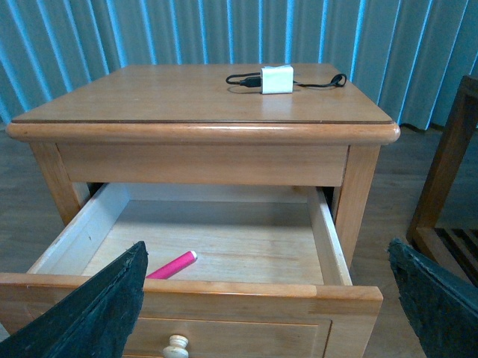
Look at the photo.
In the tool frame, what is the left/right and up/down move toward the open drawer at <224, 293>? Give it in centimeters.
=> It's 2.1 cm to the left and 13.5 cm down.
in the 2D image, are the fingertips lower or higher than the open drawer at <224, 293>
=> In the 2D image, the fingertips appear higher than the open drawer at <224, 293>.
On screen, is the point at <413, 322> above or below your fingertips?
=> In the photo, the point at <413, 322> is below the fingertips.
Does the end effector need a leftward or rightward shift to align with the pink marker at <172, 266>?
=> Left for the pink marker at <172, 266>.
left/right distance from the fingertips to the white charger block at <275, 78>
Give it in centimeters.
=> Roughly 4.4 cm to the right.
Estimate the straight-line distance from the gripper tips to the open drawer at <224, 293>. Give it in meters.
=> About 0.165 m from the open drawer at <224, 293>.
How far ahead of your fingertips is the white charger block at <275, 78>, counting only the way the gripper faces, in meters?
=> Roughly 0.385 m ahead of the tips.
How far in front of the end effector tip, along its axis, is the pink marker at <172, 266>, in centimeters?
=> Something like 22.3 cm.
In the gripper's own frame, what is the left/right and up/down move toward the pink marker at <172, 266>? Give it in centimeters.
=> To center the pink marker at <172, 266> on the tool axis, the gripper moves 10.1 cm to the left and 23.8 cm down.
